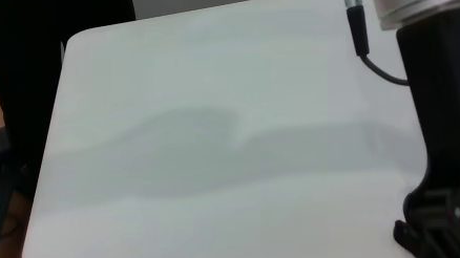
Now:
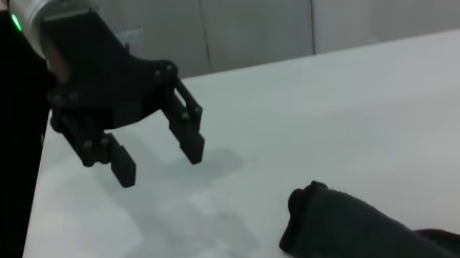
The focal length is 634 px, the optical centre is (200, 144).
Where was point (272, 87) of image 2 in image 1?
[300, 15]
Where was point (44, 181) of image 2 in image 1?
[58, 114]
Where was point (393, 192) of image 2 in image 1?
hidden
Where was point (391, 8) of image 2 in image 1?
out of view
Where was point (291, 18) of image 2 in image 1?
out of view
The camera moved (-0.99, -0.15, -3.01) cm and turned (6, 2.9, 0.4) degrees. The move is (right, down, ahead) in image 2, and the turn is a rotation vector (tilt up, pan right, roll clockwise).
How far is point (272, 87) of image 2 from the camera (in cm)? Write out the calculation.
In image 1: (300, 15)
Lens distortion: small
With the camera's turn undone = (300, 15) rotated by (-6, -2.9, -0.4) degrees = (265, 83)
Parallax in x = 265 - 272 = -7 px, too small to triangulate
Depth by eye: about 70.1 cm
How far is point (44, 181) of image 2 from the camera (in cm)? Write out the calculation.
In image 1: (58, 114)
Lens distortion: small
With the camera's turn undone = (58, 114) rotated by (-6, -2.9, -0.4) degrees = (24, 182)
Parallax in x = 24 - 44 = -20 px
Pixels from centre = 24 - 200 = -176 px
Depth = (focal length * move right - pixels from centre * move ahead) / parallax = (634 * (-0.99) - (-176) * (-3.01)) / (-20) = (-627.66 - 529.76) / (-20) = -1157.42 / (-20) = 57.9 cm
